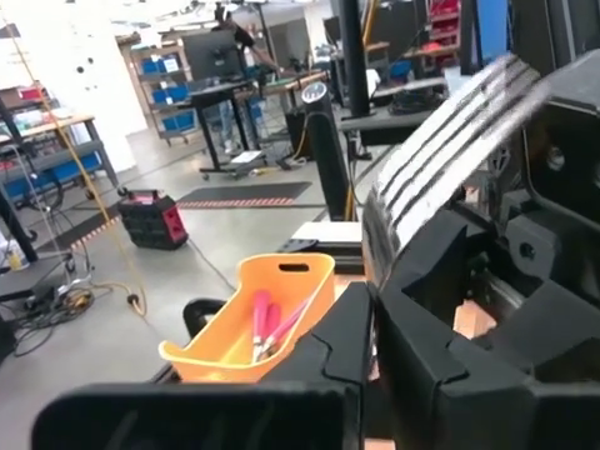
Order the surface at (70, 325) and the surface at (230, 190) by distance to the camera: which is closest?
the surface at (70, 325)

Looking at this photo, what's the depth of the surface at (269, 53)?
5.00 metres

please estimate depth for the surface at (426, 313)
0.08 metres

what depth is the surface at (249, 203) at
3.72 metres

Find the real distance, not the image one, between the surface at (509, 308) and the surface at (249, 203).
3.62 metres

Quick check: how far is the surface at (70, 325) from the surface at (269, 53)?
3.82 metres

